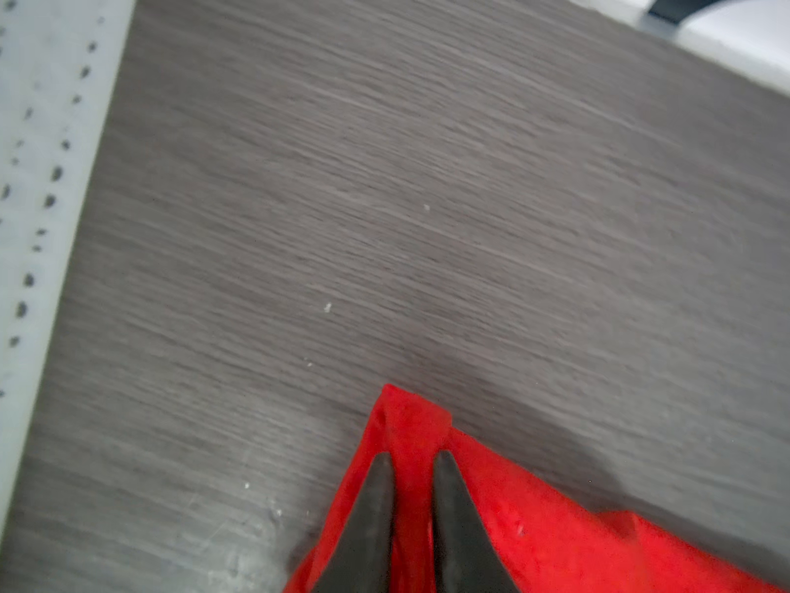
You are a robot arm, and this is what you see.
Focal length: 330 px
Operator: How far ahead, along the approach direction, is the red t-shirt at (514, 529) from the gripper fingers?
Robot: 6 millimetres.
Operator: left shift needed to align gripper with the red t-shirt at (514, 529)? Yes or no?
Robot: No.
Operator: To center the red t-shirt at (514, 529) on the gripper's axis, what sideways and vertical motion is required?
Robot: 38 millimetres right, 35 millimetres down.
